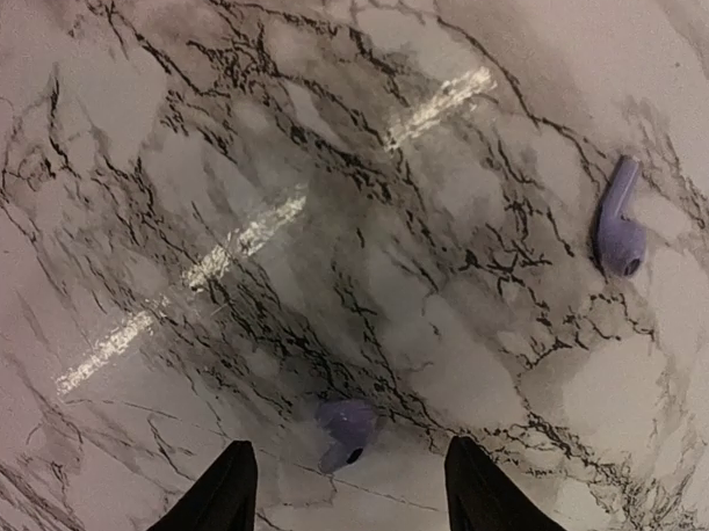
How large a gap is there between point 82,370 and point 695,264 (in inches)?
8.41

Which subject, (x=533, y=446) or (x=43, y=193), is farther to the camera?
(x=533, y=446)

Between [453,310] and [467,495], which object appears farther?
[453,310]

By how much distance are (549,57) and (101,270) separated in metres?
0.14

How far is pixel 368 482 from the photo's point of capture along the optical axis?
12.3 centimetres

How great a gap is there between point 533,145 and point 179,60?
9.4 centimetres

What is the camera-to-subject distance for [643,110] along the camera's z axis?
0.09 metres

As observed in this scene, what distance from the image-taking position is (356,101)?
0.298 ft

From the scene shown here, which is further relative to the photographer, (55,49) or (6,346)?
(6,346)

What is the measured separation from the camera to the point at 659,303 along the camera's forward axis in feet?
0.35

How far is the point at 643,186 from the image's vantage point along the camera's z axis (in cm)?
9.6

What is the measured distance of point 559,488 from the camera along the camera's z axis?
0.13 meters

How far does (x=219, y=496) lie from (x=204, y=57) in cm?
10.2

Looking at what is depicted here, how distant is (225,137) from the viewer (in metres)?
0.09

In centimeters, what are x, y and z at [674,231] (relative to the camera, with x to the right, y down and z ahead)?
(10.4, -1.1, 10.0)

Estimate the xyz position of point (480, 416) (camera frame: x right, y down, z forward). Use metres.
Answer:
(0.040, 0.048, 0.116)

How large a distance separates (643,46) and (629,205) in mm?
49

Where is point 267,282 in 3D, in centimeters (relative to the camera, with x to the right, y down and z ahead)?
(-2.3, 0.4, 10.3)

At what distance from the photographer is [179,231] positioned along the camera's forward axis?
0.10 metres

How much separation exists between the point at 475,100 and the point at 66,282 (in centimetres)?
12.9

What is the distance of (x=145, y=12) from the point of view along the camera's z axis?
0.08 metres
